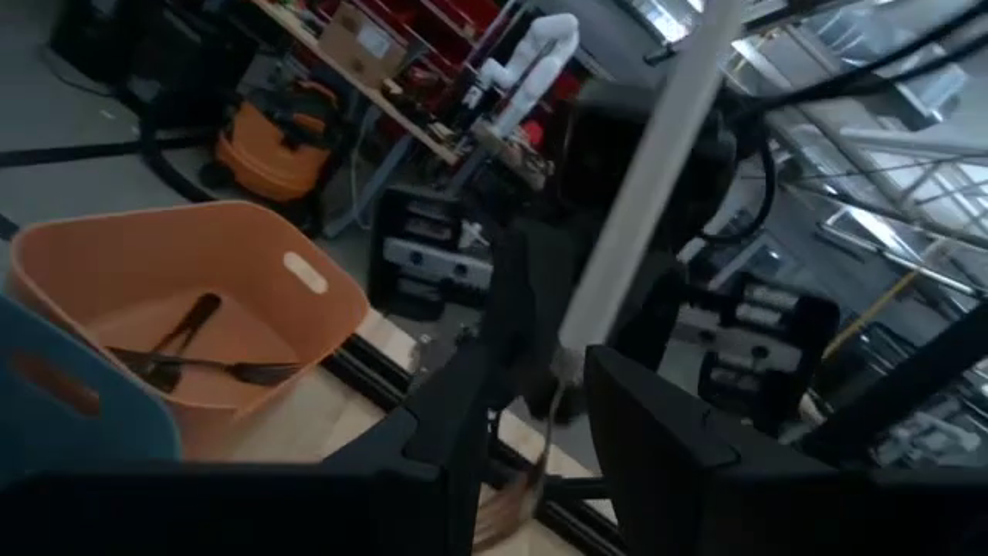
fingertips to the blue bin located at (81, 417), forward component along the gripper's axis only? Depth-wise, along the approach, the blue bin located at (81, 417) lies in front of the fingers by 15.8 cm.
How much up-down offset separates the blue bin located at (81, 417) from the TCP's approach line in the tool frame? Relative to where the jaws point in the wrist view, the blue bin located at (81, 417) is 12.5 cm down.
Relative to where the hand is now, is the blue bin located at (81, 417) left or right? The blue bin located at (81, 417) is positioned to the gripper's left.
